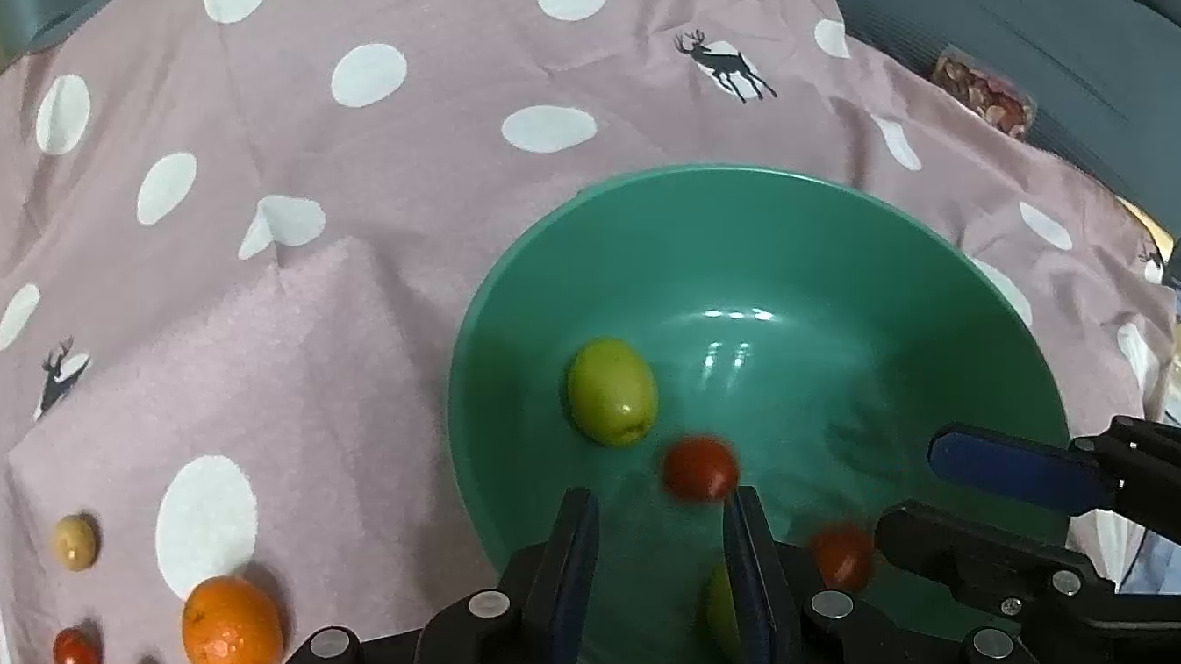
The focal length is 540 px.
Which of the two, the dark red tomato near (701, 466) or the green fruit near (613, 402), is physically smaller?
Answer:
dark red tomato
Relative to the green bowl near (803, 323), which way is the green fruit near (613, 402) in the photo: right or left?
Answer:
left
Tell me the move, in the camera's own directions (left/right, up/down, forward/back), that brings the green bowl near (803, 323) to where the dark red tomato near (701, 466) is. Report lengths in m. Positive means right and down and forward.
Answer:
-0.053, +0.057, -0.058
